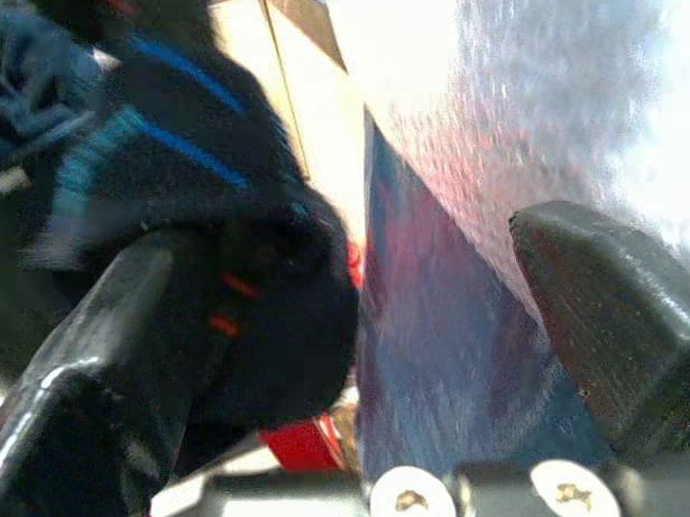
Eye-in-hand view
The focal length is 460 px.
Input: Tell me how far into the scene pixel (604, 251) sits, measured from the camera. Give it in cm.
Output: 6.9 centimeters
Input: Tell me how far into the scene pixel (128, 239) sits, measured from the camera. Give it in cm.
Output: 7.9 centimeters
Input: Tell me how far into the scene pixel (157, 178) sits, measured from the camera. Give it in cm.
Output: 8.6 centimeters
Input: Tell me how far into the scene pixel (279, 312) sits, measured from the camera. Give it in cm.
Output: 10.3 centimeters
